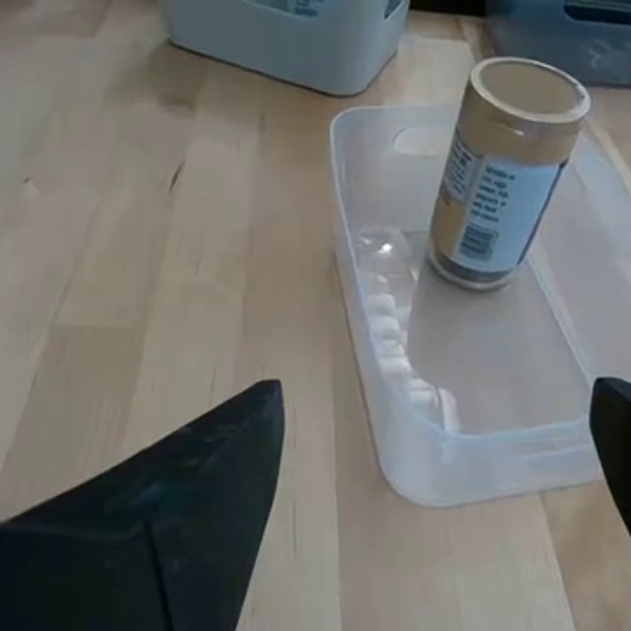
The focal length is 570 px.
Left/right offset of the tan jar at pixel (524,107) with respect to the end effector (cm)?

Right 5.7 cm

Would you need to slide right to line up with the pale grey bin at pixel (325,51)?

No

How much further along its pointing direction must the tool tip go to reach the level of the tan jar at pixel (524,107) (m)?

0.191 m

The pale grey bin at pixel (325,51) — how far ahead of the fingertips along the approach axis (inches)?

14.6 in

